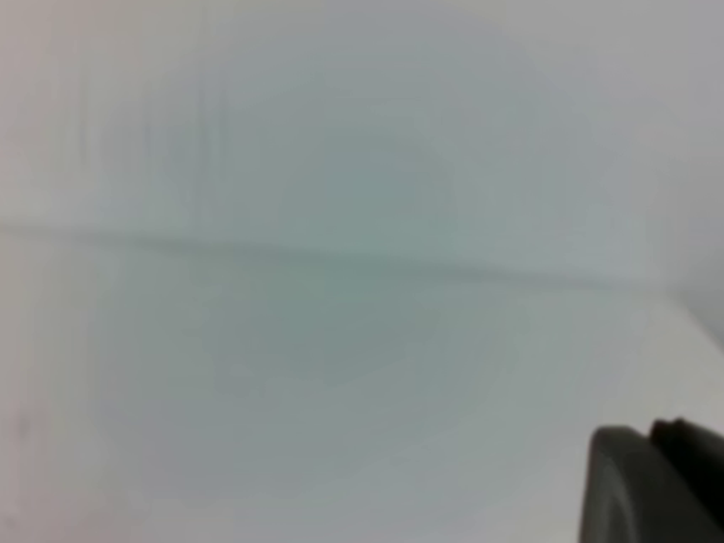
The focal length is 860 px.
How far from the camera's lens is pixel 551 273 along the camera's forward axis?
75.5 centimetres

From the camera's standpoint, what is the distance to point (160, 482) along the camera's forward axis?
0.446m

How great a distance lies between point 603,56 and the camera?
68.8 centimetres

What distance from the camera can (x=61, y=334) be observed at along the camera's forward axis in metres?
0.578

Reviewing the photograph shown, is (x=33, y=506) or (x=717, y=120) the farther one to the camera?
(x=717, y=120)

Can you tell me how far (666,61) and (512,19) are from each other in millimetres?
120

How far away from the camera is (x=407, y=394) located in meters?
0.556

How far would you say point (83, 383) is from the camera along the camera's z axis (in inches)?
20.67

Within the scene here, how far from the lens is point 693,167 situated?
2.332 feet

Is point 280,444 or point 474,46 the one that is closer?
point 280,444

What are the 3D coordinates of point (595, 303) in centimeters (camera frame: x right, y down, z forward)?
(19.0, 2.7, 72.5)

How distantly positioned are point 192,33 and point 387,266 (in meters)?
0.251

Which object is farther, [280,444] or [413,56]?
[413,56]

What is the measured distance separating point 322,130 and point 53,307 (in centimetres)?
26.4

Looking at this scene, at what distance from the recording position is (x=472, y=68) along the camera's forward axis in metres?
0.700

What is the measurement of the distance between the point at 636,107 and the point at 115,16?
42.2cm

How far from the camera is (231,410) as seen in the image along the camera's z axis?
517 mm

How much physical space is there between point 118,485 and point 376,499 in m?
0.135

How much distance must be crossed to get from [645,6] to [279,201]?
1.058 feet

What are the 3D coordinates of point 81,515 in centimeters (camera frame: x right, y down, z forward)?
(-13.8, 12.0, 41.5)

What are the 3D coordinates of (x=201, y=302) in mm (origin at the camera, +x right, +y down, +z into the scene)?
(-122, 23, 648)
